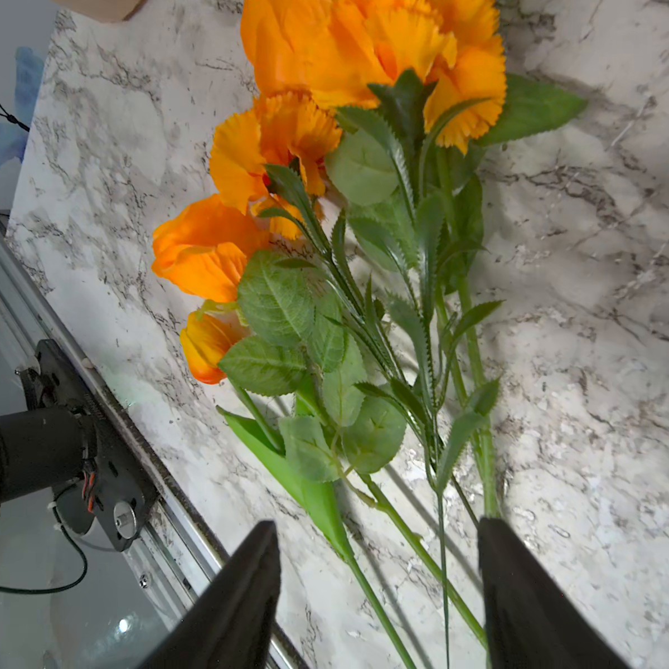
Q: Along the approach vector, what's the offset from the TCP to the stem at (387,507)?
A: Around 7.7 cm
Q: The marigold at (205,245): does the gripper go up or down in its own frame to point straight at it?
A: Up
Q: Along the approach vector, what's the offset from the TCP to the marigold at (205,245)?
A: Around 14.0 cm
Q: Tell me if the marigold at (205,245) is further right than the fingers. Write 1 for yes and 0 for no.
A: 0
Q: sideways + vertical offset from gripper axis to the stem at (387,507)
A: 0.8 cm right, then 7.9 cm down
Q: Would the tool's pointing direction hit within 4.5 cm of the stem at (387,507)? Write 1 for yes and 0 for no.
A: 0
